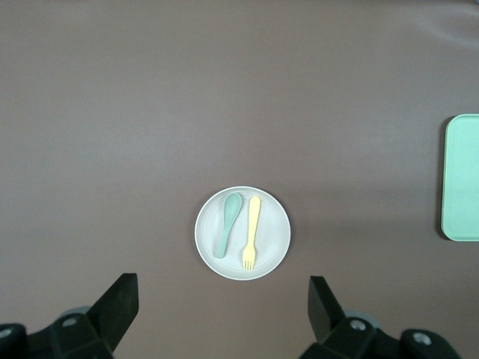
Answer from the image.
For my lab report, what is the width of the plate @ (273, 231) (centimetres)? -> It's about 20.1 centimetres across.
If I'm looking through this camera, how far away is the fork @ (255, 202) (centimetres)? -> Looks like 61.1 centimetres.
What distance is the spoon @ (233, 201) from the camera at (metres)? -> Close to 0.607 metres.
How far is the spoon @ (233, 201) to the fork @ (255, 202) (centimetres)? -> I'd say 4.6 centimetres.
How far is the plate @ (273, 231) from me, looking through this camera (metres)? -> Maybe 0.622 metres.
